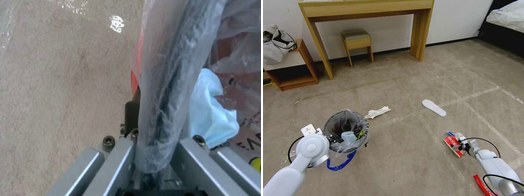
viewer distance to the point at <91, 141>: 43.8 cm
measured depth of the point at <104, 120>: 44.7 cm
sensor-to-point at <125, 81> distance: 46.4 cm
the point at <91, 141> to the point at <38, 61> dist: 24.9 cm
